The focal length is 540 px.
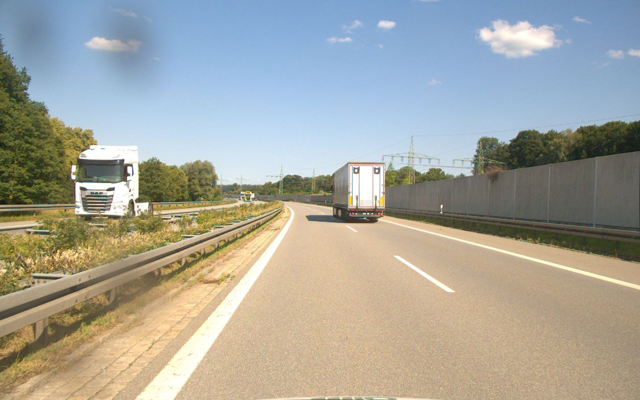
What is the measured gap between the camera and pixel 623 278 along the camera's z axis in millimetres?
11180

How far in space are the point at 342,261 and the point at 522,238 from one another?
39.5ft

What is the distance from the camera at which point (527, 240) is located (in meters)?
22.2

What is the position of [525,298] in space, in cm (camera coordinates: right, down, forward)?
(328, 158, 880)

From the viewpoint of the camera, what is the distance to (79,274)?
5.81 metres

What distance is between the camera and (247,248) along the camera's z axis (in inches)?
691

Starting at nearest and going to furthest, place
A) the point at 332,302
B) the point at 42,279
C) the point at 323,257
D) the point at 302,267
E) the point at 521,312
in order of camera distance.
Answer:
the point at 42,279, the point at 521,312, the point at 332,302, the point at 302,267, the point at 323,257

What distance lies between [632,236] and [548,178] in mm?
10149

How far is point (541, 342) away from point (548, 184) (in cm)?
2086

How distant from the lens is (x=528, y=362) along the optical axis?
5.22 meters

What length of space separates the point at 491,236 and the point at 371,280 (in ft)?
50.8

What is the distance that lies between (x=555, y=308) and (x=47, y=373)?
263 inches

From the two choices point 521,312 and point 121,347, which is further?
point 521,312

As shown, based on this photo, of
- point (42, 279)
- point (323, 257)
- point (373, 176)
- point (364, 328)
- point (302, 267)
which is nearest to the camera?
point (42, 279)

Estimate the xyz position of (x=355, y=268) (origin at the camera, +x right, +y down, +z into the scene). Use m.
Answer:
(0.70, 1.57, 12.38)

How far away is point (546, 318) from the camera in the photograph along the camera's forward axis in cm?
722

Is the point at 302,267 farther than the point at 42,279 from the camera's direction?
Yes

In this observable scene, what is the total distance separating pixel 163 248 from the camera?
805 cm

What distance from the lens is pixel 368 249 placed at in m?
17.1

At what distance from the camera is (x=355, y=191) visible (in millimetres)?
35711

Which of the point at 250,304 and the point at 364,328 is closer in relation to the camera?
the point at 364,328

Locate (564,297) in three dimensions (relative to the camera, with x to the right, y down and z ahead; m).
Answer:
(3.94, 1.58, 8.84)

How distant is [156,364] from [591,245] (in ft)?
54.9
